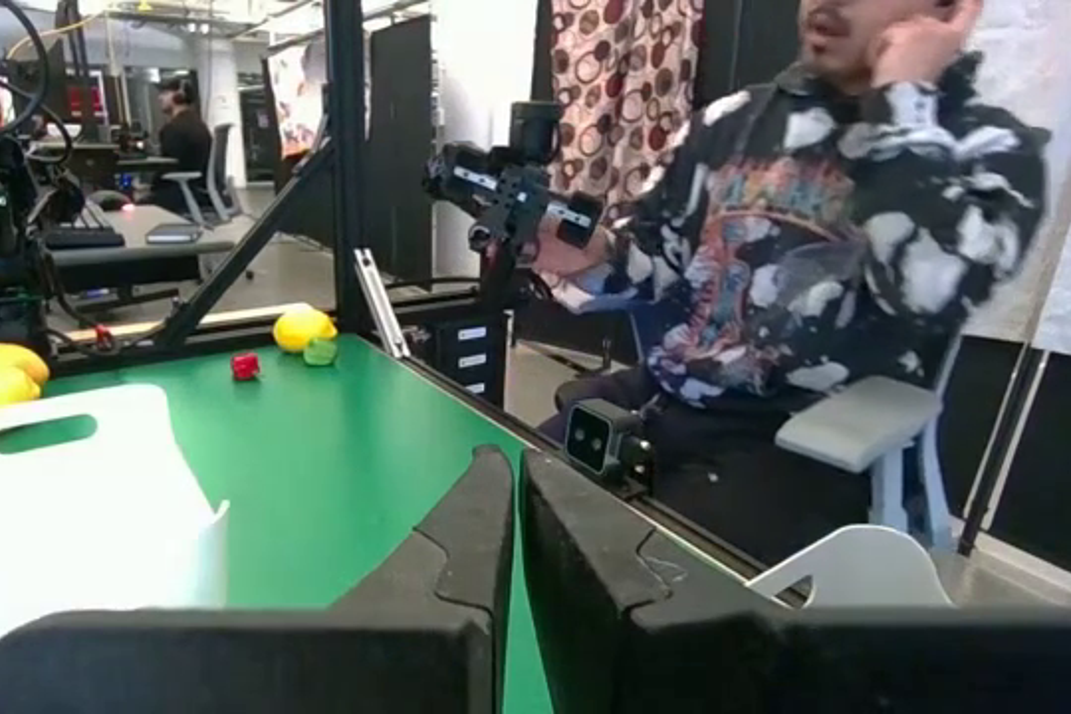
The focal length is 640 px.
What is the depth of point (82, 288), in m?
1.04
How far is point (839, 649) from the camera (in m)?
0.04
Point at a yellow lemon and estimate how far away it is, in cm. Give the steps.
Location: (304, 324)
Endpoints: (277, 339), (328, 317)
Span in pixels = √((328 - 277)² + (339 - 317)²) = 56 px
Physical span ≈ 6.3 cm
Depth = focal length · physical span / span in pixels = 640 · 6.3 / 56 = 72.0 cm
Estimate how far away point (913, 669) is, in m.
0.04
